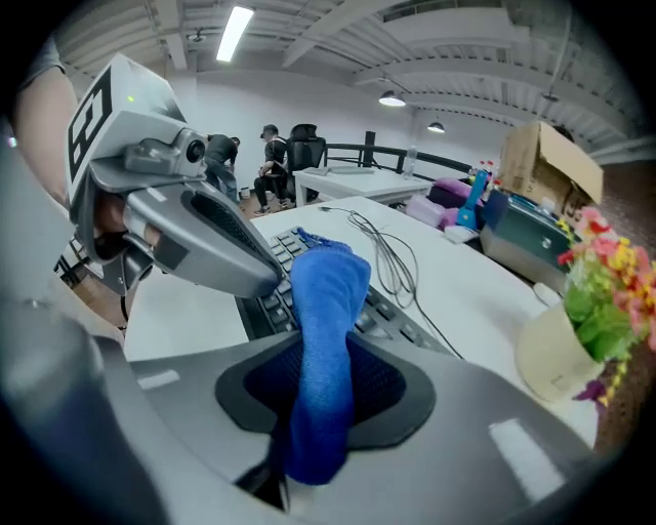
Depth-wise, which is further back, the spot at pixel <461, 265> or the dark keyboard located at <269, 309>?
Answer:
Farther: the spot at pixel <461, 265>
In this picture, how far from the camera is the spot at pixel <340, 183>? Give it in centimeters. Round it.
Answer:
65 centimeters from the camera.
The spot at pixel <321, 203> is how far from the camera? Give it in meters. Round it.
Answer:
The spot at pixel <321, 203> sits about 0.42 meters away.
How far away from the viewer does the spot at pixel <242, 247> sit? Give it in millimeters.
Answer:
Depth: 91 millimeters.
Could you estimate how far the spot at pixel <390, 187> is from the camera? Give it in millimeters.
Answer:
I'd estimate 662 millimeters.
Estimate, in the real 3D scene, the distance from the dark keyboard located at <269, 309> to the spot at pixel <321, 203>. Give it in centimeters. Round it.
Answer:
Close to 35 centimeters.
